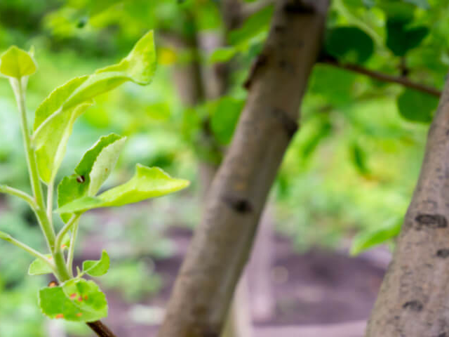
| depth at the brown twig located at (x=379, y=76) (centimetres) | 74.0 |
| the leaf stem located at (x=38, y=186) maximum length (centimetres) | 8.6 |
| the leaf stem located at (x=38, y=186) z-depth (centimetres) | 40.8 |
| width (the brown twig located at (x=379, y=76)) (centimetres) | 0.6 |
